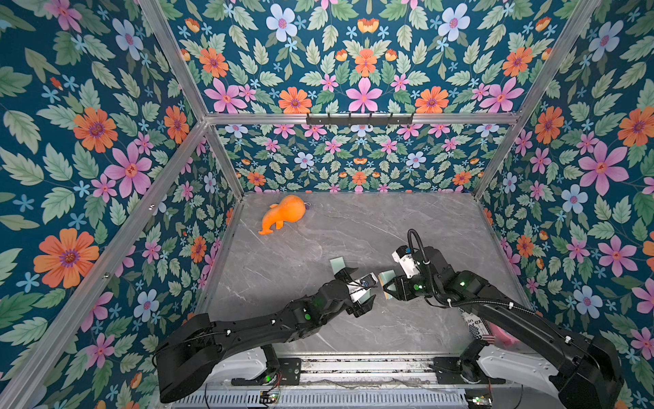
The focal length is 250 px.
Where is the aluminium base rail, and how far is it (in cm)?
(388, 372), 76.4 cm
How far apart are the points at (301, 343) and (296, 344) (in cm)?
1.8
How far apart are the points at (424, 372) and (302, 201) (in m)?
0.776
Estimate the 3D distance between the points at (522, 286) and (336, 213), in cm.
81.1
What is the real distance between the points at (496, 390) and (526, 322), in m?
0.412
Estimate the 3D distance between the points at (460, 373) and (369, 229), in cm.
59.1
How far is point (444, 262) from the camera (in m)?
0.605
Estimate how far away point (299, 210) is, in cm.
109.6
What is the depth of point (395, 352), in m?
0.803
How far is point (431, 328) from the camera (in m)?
0.840
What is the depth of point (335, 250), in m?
1.030
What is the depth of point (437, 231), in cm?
108.9
